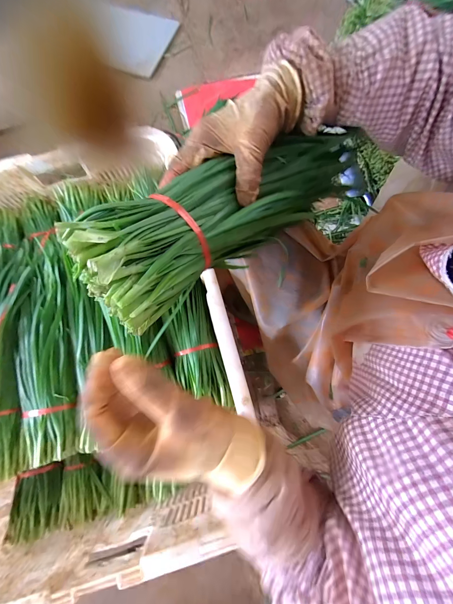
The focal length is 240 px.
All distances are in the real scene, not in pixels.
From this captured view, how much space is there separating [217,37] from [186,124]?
0.52 meters

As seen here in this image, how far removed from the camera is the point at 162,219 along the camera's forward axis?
19.2cm

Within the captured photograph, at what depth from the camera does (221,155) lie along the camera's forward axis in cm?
23.8

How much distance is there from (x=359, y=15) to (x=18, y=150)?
1.31m

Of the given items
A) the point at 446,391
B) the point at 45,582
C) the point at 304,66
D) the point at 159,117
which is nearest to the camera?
the point at 446,391

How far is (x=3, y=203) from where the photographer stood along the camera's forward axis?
1.636ft

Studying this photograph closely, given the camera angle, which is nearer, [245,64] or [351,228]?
[351,228]

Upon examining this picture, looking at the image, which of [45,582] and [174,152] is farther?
[174,152]

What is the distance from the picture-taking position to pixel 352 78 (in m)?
0.23

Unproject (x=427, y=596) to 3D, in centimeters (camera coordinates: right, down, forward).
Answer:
(10.6, 15.5, 12.7)

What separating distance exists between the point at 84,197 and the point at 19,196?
134 mm

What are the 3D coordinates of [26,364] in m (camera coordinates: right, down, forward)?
(-0.323, 0.100, 0.390)

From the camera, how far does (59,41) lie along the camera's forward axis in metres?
1.00

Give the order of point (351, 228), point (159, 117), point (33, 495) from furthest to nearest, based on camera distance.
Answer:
point (159, 117), point (351, 228), point (33, 495)

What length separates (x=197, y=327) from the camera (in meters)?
0.40

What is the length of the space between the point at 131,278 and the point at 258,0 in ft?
5.44

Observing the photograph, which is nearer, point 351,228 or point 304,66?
point 304,66

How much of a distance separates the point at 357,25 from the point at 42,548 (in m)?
1.61

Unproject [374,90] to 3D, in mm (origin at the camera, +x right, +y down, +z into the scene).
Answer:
(143, -204, 232)

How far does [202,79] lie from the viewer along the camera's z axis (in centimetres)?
103.4

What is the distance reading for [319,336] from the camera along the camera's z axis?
35.5cm

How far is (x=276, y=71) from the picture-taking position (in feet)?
0.72

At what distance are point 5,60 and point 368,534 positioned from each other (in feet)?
5.81
